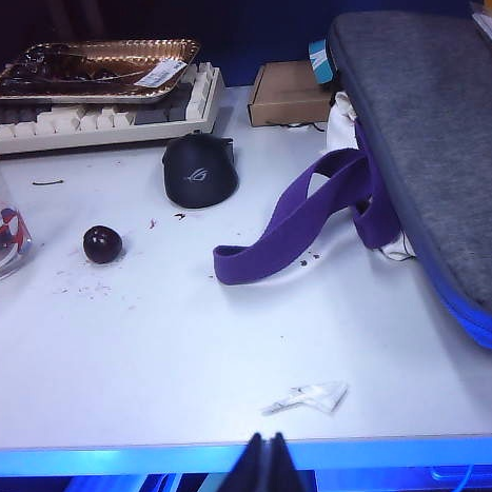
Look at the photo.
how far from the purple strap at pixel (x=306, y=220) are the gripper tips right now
245 mm
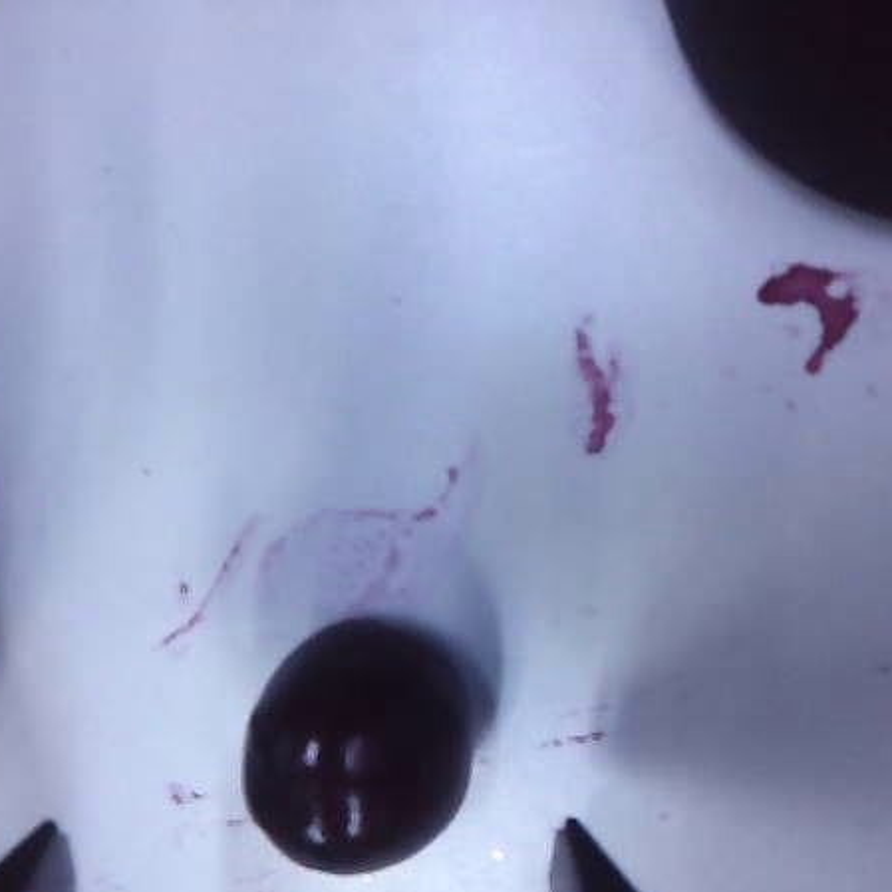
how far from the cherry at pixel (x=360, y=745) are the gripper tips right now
11 mm
